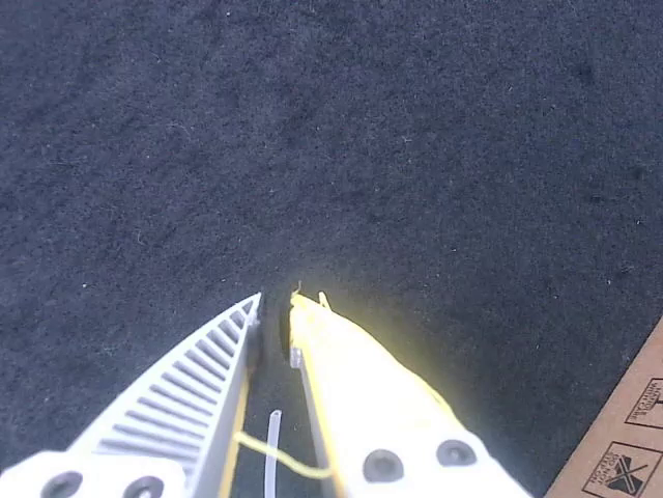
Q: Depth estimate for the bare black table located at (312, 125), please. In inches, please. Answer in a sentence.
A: From the lens, the bare black table located at (312, 125) is about 9.1 inches away.
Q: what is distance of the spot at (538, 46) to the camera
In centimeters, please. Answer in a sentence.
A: The spot at (538, 46) lies at roughly 26.4 centimeters from the camera.
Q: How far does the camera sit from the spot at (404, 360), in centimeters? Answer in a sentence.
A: In camera coordinates, the spot at (404, 360) has a depth of 20.1 centimeters.
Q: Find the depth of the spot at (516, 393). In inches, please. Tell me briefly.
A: The spot at (516, 393) is at a depth of 8.3 inches.
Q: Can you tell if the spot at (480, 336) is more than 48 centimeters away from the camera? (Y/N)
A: N
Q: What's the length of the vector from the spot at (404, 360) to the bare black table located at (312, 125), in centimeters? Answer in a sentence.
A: In the real scene, the spot at (404, 360) and the bare black table located at (312, 125) are separated by 12.0 centimeters, point to point.
